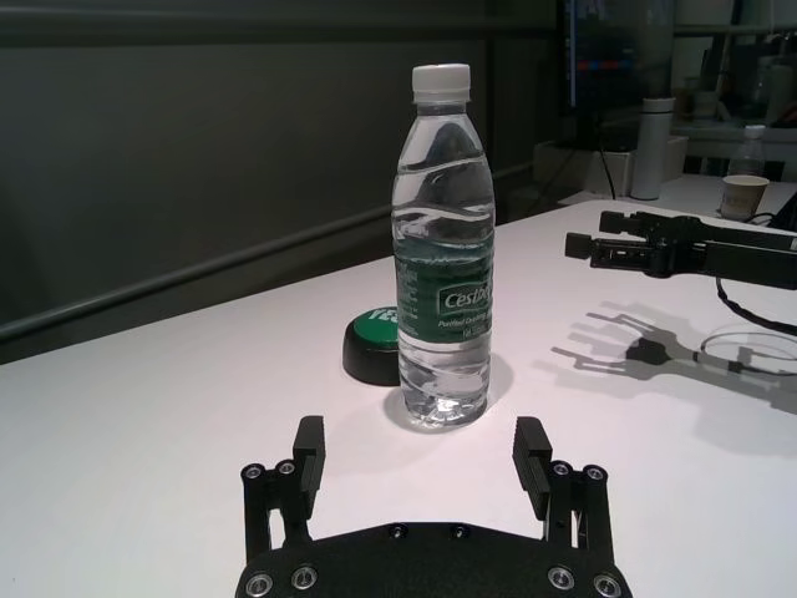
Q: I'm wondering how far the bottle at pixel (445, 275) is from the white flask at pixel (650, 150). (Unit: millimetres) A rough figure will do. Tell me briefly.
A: Approximately 1011 millimeters.
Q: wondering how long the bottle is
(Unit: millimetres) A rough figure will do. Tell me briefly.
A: 231 millimeters end to end.
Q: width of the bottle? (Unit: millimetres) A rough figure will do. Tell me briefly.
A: 61 millimeters
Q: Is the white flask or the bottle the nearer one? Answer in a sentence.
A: The bottle is the nearer one.
